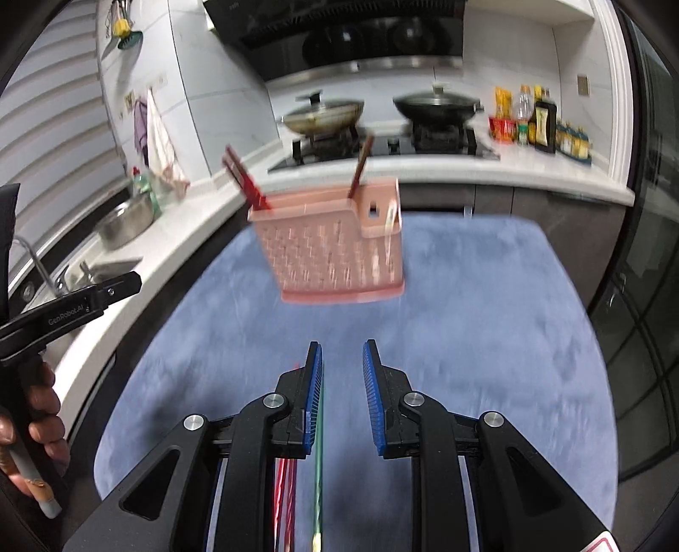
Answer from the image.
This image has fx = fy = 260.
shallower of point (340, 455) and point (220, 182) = Point (340, 455).
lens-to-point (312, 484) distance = 196 mm.
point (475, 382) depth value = 242 mm.
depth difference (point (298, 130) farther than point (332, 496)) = 622 mm.
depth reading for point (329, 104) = 777 mm.
